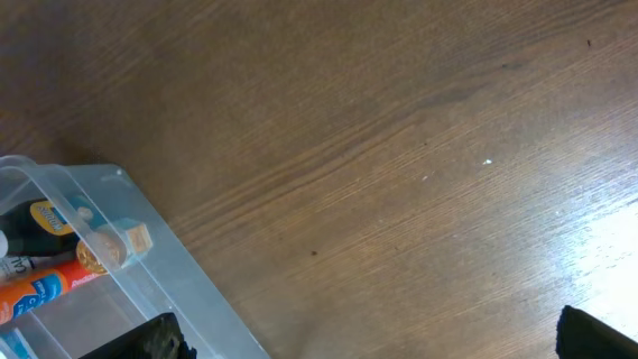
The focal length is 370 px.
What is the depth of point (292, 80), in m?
0.33
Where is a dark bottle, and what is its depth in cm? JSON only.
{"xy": [38, 235], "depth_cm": 30.6}
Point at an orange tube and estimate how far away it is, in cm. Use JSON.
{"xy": [36, 290], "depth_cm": 29.0}
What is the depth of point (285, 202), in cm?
35.0
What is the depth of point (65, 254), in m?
0.33
